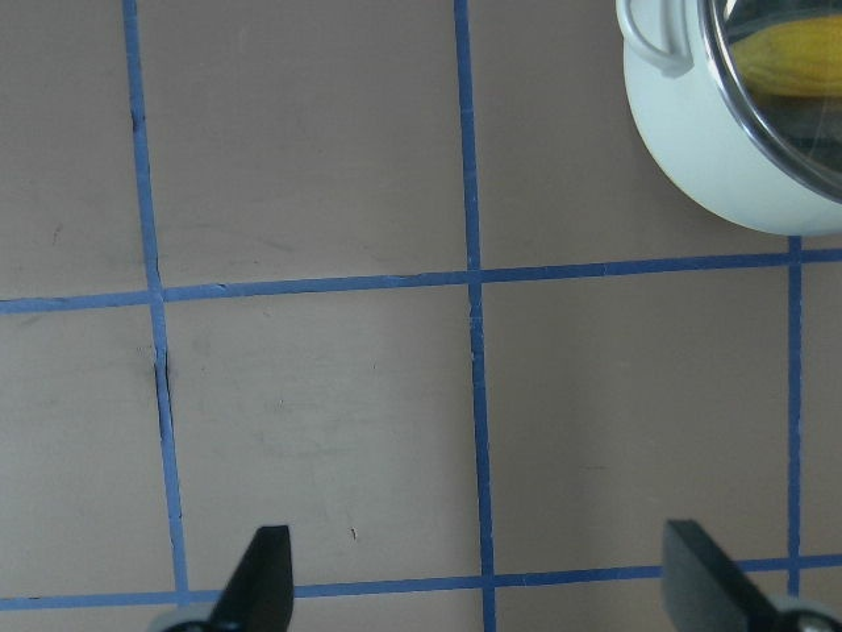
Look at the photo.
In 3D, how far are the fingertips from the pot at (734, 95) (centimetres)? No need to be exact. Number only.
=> 27
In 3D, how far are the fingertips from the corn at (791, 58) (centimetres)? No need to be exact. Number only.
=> 35
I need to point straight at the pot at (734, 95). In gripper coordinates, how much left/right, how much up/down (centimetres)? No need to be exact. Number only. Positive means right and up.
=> (15, 16)
